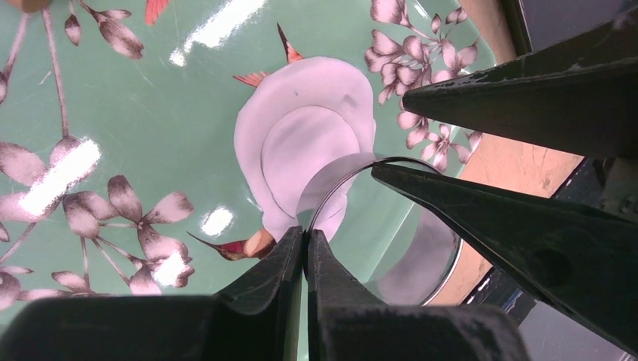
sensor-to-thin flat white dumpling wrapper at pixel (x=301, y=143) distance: 8.0 in.
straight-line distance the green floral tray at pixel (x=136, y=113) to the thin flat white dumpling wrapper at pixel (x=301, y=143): 3.6 in.
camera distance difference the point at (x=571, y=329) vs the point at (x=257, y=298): 15.5 in.
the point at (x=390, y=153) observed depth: 9.6 in.
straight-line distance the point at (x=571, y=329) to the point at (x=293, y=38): 21.9 in.
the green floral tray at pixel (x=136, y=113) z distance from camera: 6.4 in.
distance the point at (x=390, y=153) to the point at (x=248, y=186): 4.3 in.
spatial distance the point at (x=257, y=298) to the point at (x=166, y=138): 5.2 in.
